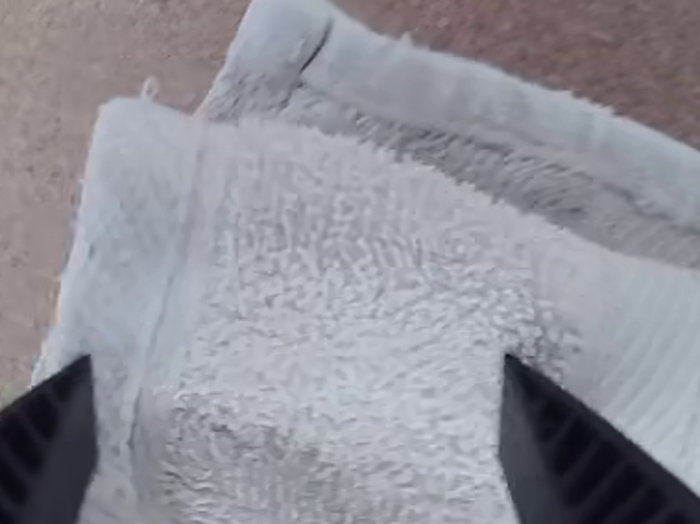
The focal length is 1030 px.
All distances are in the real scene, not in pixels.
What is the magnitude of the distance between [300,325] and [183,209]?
0.086ft

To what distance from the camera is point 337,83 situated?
165mm

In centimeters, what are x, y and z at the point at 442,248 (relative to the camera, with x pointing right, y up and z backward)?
(1.5, 0.2, -16.0)

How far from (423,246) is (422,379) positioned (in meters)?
0.021

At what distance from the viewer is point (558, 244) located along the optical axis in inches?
6.43

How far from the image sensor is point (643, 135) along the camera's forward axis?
16.5 cm

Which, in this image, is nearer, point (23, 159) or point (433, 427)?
point (433, 427)

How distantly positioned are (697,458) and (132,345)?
0.321ft

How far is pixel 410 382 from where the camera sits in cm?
16.0

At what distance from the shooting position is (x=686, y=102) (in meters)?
0.175

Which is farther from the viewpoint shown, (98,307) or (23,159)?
(23,159)

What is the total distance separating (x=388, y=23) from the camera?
6.91 inches

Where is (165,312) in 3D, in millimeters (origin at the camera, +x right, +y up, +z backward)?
(-29, -8, -160)

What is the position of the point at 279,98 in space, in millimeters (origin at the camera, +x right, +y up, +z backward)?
(-11, 27, -165)

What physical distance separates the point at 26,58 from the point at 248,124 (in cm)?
4.9

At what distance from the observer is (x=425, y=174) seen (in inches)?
6.44

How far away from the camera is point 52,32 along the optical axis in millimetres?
178

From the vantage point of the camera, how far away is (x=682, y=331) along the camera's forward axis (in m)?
0.164
